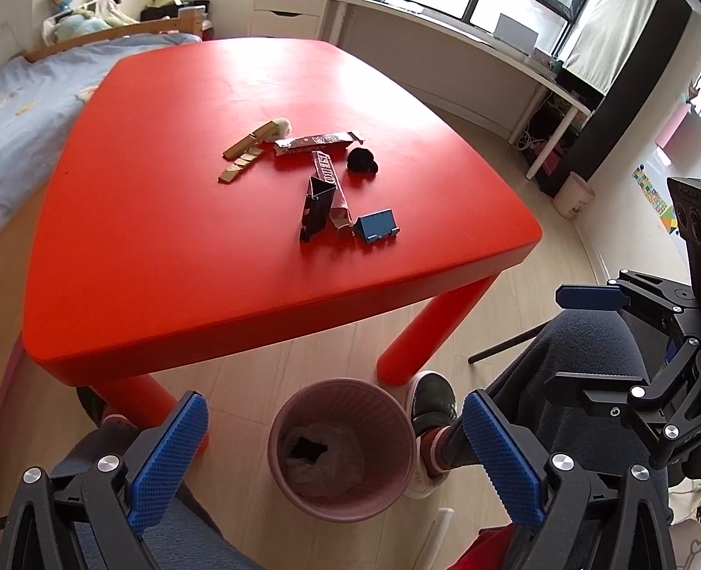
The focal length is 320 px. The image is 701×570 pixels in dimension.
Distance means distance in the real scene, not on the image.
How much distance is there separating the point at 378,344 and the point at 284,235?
55.0cm

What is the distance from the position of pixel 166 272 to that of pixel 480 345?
0.80m

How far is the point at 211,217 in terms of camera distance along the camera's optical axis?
21.2cm

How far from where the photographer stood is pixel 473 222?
0.949 feet

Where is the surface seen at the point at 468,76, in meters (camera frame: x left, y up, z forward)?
(-0.757, 1.330, 1.598)

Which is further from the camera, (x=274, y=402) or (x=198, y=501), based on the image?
(x=274, y=402)

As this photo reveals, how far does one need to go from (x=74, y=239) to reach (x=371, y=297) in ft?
0.76

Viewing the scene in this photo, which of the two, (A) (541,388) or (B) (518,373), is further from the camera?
(B) (518,373)

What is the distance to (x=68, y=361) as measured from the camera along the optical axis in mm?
129

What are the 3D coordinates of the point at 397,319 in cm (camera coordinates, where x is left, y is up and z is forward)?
(-11.7, -8.6, 78.1)

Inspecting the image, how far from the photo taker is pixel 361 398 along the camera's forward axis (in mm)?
469

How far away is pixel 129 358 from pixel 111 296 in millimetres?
41

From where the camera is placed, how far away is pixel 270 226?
0.22 metres

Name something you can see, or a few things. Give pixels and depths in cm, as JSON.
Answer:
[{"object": "pinkish bin", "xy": [279, 426], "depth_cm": 38.2}, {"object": "shoe", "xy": [429, 398], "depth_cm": 61.8}, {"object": "black box", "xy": [316, 210], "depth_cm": 20.3}, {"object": "red wrapper", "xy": [316, 143], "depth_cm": 27.8}, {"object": "red table", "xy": [166, 248], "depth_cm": 18.8}, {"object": "white wad", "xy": [331, 463], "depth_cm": 52.4}]

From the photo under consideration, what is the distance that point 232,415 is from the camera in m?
0.55

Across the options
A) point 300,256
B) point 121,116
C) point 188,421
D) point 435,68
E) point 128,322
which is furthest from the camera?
point 435,68

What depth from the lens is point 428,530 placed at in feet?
1.63

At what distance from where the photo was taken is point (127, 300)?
0.16m
